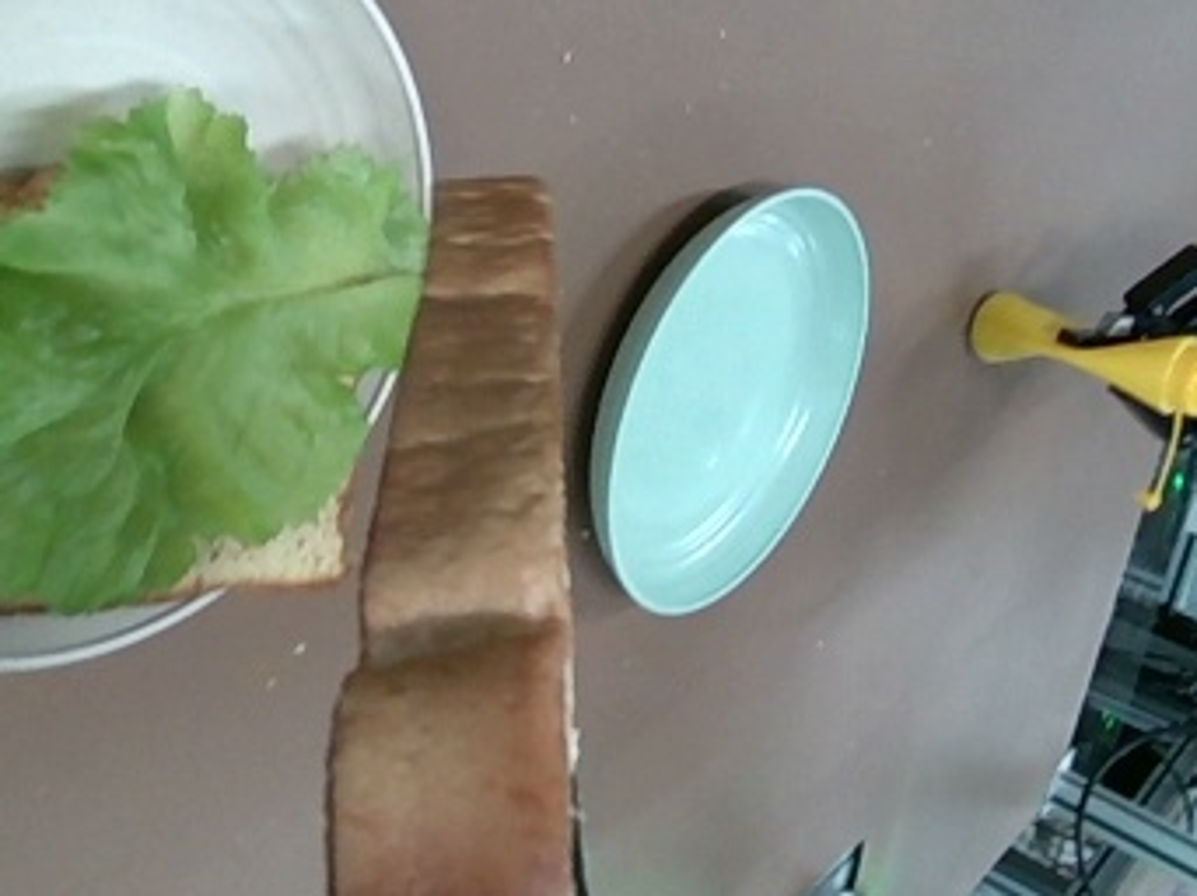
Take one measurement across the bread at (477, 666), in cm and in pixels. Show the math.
Physical size ≈ 1.7 cm
Edges: (358, 666), (568, 666)
Size in pixels = 568 − 358 = 210 px
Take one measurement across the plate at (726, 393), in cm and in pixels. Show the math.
Physical size ≈ 19.8 cm
Edges: (647, 608), (804, 189)
Size in pixels = √((804 − 647)² + (608 − 189)²) = 447 px
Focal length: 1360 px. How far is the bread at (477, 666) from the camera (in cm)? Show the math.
Distance = focal length × physical size / size in pixels = 1360 × 1.7 / 210 = 11.0 cm
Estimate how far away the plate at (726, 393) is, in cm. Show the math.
Distance = focal length × physical size / size in pixels = 1360 × 19.8 / 447 = 60.2 cm
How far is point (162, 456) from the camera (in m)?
0.340
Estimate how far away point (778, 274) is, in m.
0.624
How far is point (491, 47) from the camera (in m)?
0.444
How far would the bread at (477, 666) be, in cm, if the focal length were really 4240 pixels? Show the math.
Distance = focal length × physical size / size in pixels = 4240 × 1.7 / 210 = 34.3 cm
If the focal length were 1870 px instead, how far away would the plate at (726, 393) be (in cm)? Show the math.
Distance = focal length × physical size / size in pixels = 1870 × 19.8 / 447 = 82.8 cm
